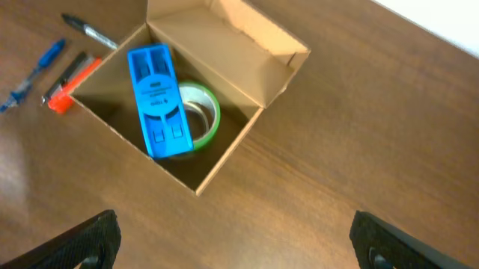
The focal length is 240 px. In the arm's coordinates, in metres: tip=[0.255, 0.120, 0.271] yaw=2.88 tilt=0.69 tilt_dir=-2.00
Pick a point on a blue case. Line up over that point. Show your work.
Blue case: at (168, 141)
Where the gripper would land: (211, 202)
Error right in the picture ≈ -0.057 m
Error up in the picture ≈ 0.074 m
Picture right, in the arm's axes = (cos(yaw), sin(yaw)) = (cos(2.88), sin(2.88)) = (-0.966, 0.259)
Picture up, in the arm's axes = (-sin(yaw), cos(yaw)) = (-0.259, -0.966)
Move = error right × picture right + error up × picture up = -0.057 × (-0.966, 0.259) + 0.074 × (-0.259, -0.966) = (0.036, -0.086) m
Goal = tip + move = (0.255, 0.120) + (0.036, -0.086) = (0.291, 0.034) m
Length of the move = √(0.036² + (-0.086)²) = 0.093 m
Lined up to begin with (within 0.02 m)? 0.093 ≥ 0.02, so no
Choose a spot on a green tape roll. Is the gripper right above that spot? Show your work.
Green tape roll: at (198, 99)
Where the gripper would land: (211, 202)
Error right in the picture ≈ -0.025 m
Error up in the picture ≈ 0.147 m
Picture right, in the arm's axes = (cos(yaw), sin(yaw)) = (cos(2.88), sin(2.88)) = (-0.966, 0.259)
Picture up, in the arm's axes = (-sin(yaw), cos(yaw)) = (-0.259, -0.966)
Move = error right × picture right + error up × picture up = -0.025 × (-0.966, 0.259) + 0.147 × (-0.259, -0.966) = (-0.014, -0.148) m
Goal = tip + move = (0.255, 0.120) + (-0.014, -0.148) = (0.241, -0.028) m
Length of the move = √((-0.014)² + (-0.148)²) = 0.149 m
Lined up (within 0.02 m)? 0.149 ≥ 0.02, so no
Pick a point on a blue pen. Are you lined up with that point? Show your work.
Blue pen: at (19, 93)
Where the gripper would land: (211, 202)
Error right in the picture ≈ -0.295 m
Error up in the picture ≈ 0.156 m
Picture right, in the arm's axes = (cos(yaw), sin(yaw)) = (cos(2.88), sin(2.88)) = (-0.966, 0.259)
Picture up, in the arm's axes = (-sin(yaw), cos(yaw)) = (-0.259, -0.966)
Move = error right × picture right + error up × picture up = -0.295 × (-0.966, 0.259) + 0.156 × (-0.259, -0.966) = (0.245, -0.227) m
Goal = tip + move = (0.255, 0.120) + (0.245, -0.227) = (0.500, -0.107) m
Length of the move = √(0.245² + (-0.227)²) = 0.334 m
Lined up (within 0.02 m)? 0.334 ≥ 0.02, so no
